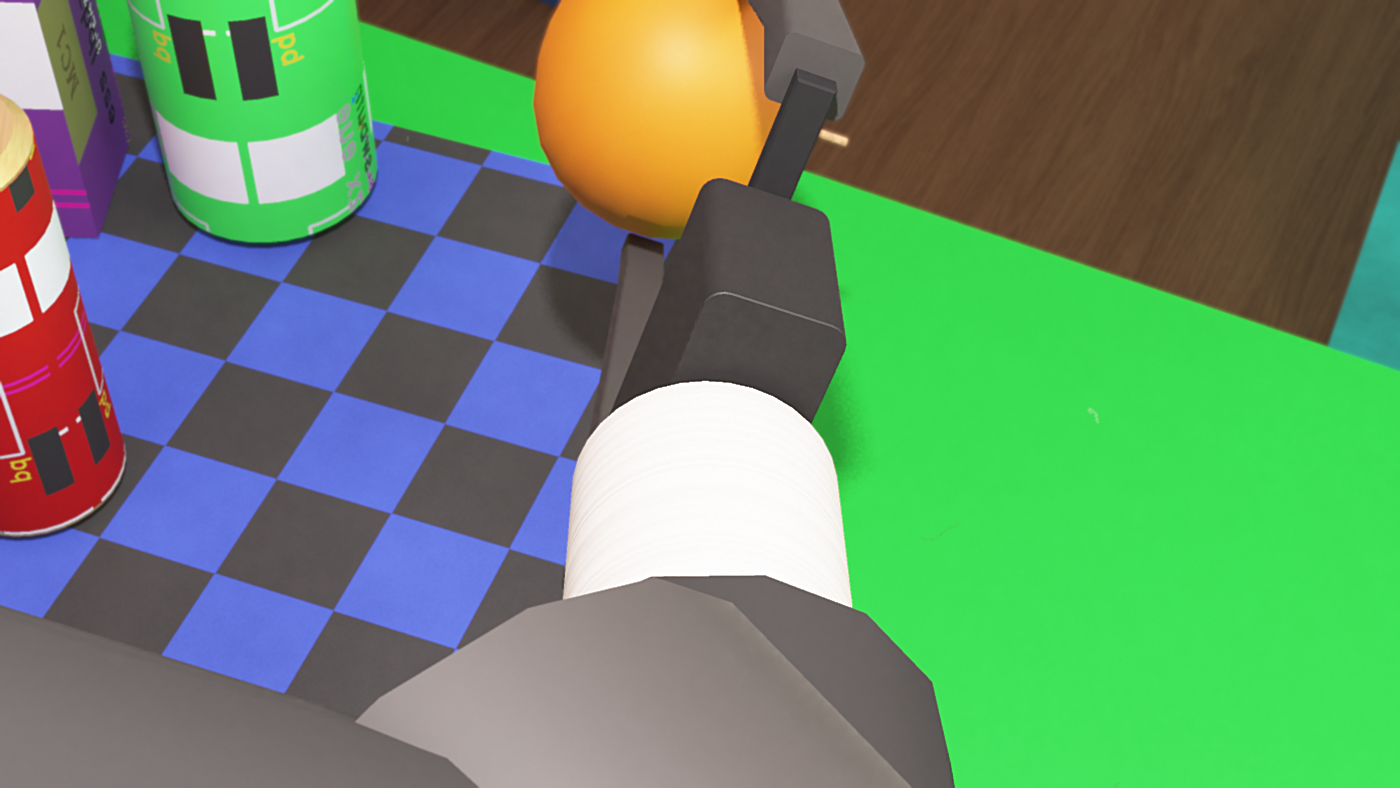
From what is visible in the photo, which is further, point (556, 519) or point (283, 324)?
point (283, 324)

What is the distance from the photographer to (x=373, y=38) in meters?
0.771

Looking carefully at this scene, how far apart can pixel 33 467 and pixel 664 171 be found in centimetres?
20.8

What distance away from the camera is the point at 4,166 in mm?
520

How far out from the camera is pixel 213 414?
2.104 feet

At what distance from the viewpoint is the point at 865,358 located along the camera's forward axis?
663 millimetres

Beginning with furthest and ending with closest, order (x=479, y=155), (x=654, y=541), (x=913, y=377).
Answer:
1. (x=479, y=155)
2. (x=913, y=377)
3. (x=654, y=541)

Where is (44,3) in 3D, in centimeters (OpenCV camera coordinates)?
(-20.1, -12.0, 63.1)

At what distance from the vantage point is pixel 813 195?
715 mm

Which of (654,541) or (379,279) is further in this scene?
(379,279)

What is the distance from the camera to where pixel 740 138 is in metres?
0.510

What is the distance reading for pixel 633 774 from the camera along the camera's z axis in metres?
0.237

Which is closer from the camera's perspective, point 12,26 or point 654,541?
point 654,541

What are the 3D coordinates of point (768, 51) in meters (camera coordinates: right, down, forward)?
(0.014, -0.068, 0.411)

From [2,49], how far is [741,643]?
44.9 cm

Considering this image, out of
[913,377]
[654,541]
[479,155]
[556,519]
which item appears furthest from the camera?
[479,155]

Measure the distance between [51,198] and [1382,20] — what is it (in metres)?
1.647

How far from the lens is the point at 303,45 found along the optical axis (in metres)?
0.636

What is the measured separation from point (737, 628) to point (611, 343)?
0.247 m

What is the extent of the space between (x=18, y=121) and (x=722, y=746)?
0.356 metres

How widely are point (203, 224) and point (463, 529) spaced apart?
15.6 centimetres

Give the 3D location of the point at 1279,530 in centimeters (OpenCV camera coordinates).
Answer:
(17.4, 4.1, 61.7)

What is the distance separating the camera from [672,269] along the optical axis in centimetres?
40.6
